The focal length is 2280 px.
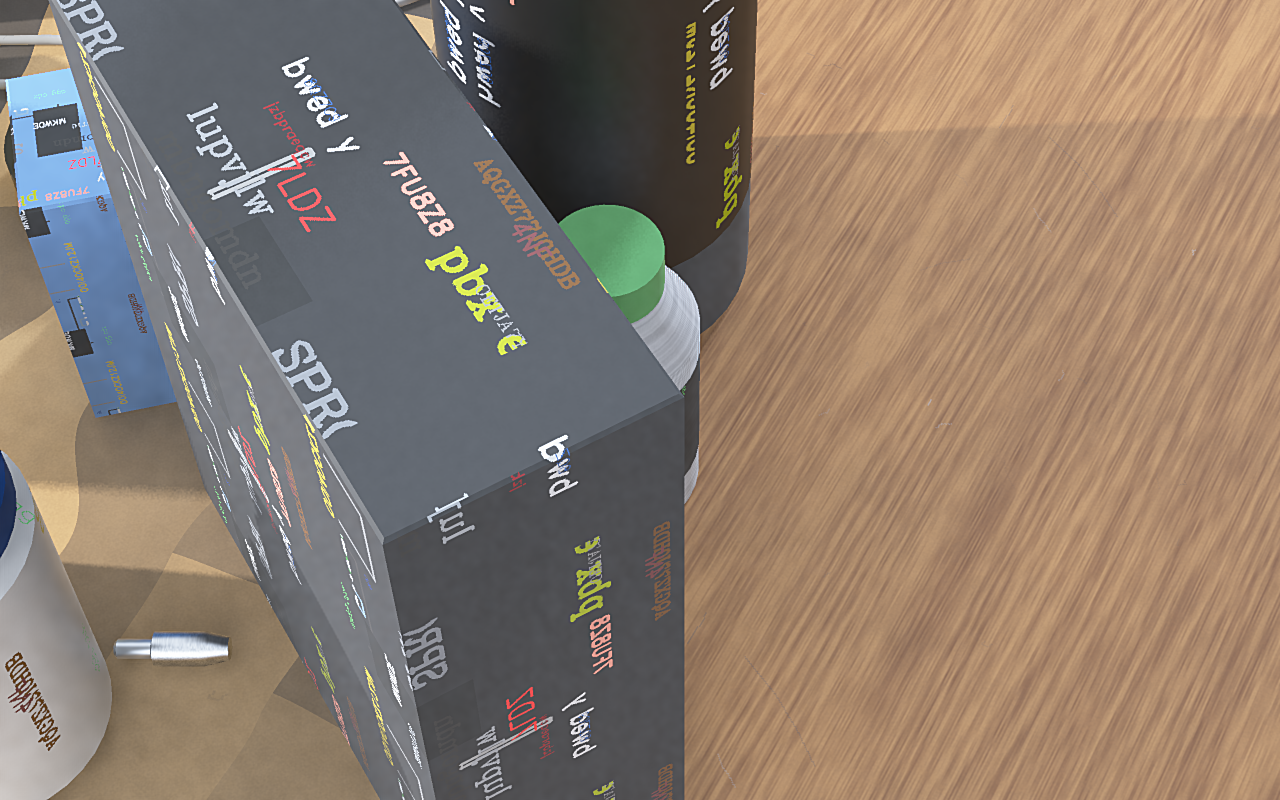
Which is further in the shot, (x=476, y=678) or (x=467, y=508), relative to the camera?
(x=476, y=678)

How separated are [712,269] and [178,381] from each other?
162 mm

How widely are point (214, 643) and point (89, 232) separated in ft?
0.379

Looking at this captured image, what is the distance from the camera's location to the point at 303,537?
0.505 metres

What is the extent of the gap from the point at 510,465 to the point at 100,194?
22.3cm

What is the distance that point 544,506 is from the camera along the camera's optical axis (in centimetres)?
43.1

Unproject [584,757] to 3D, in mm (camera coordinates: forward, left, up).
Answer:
(523, 13, -82)

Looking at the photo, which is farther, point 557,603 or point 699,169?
point 699,169

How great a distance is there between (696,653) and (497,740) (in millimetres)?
139

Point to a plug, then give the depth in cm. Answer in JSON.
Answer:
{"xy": [177, 648], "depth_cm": 61.7}

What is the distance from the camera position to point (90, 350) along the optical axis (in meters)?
0.645

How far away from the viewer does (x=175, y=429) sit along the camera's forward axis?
0.669 metres

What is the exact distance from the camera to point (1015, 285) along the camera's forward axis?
2.281 feet

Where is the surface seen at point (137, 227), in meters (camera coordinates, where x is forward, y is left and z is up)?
(0.529, 0.117, 0.040)

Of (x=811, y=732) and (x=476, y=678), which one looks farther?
(x=811, y=732)

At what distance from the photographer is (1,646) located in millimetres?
538

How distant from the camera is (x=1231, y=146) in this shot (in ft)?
2.381

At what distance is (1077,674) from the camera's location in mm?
619
